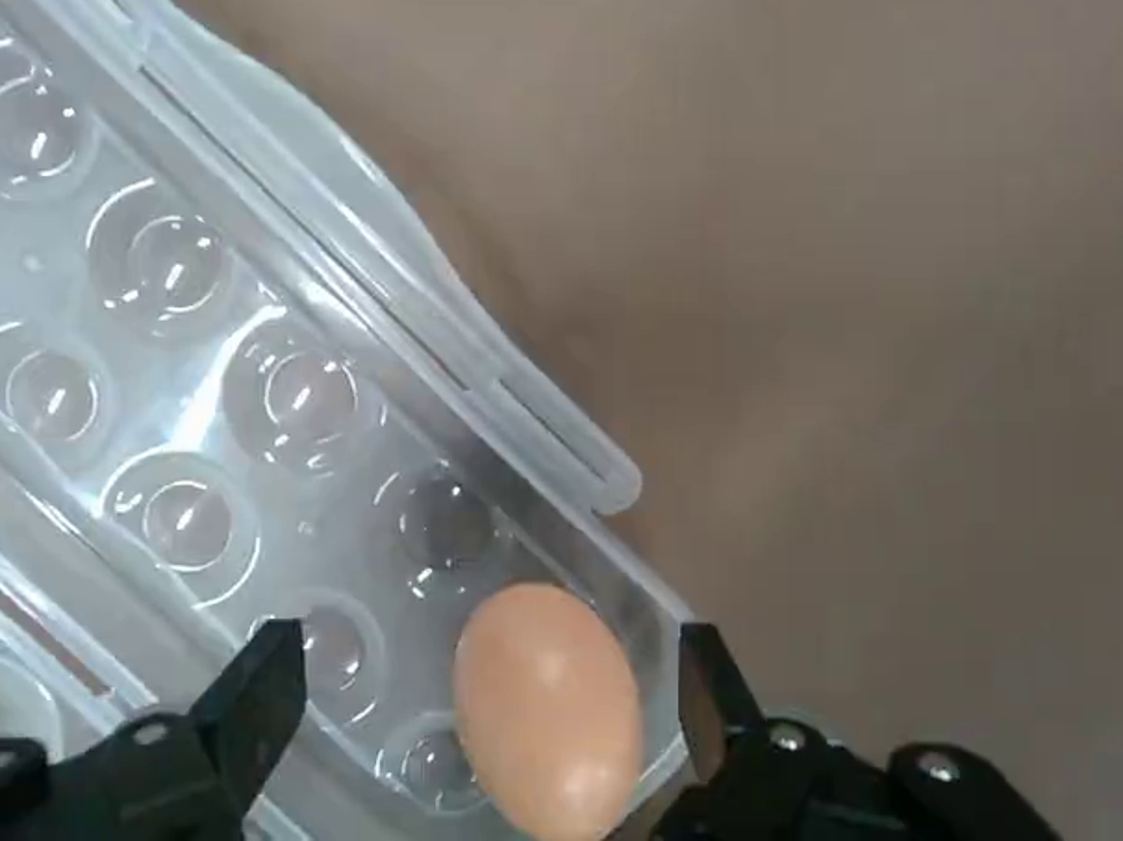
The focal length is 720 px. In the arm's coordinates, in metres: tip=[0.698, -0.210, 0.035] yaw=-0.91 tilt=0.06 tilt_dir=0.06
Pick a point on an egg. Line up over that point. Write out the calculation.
Egg: pixel (549, 702)
Spot straight below the gripper: (496, 626)
Error right in the picture ≈ 0.013 m
Error up in the picture ≈ -0.015 m
Picture right, in the arm's axes = (cos(yaw), sin(yaw)) = (cos(-0.91), sin(-0.91)) = (0.614, -0.790)
Picture up, in the arm's axes = (-sin(yaw), cos(yaw)) = (0.790, 0.614)
Move = error right × picture right + error up × picture up = 0.013 × (0.614, -0.790) + (-0.015) × (0.790, 0.614) = (-0.004, -0.019) m
New position = tip + move = (0.698, -0.210) + (-0.004, -0.019) = (0.694, -0.229) m
Length of the move = √((-0.004)² + (-0.019)²) = 0.019 m
Lined up before moving (within 0.02 m)? 0.019 < 0.02, so yes
